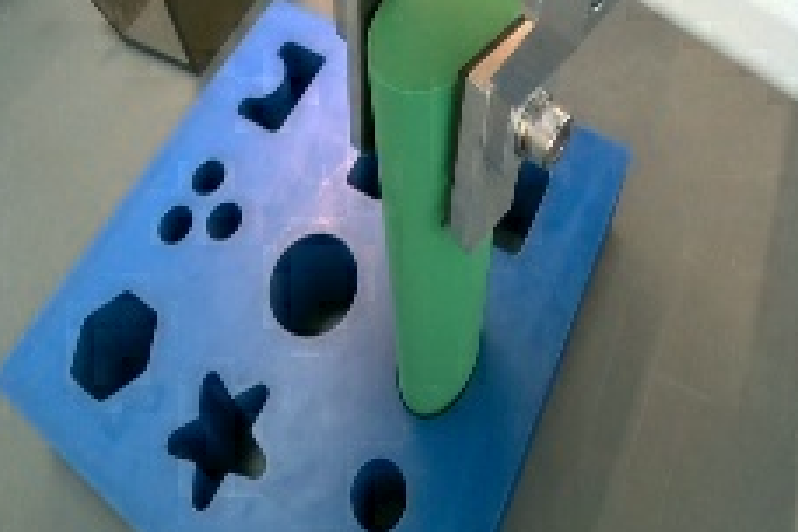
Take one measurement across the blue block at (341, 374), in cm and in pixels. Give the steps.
True size ≈ 23.3 cm
Edges: (77, 264), (526, 452)
Size in the image = √((526 - 77)² + (452 - 264)²) = 487 px
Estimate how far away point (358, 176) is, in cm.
29.7
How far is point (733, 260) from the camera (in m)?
0.293
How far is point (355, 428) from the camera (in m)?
0.229
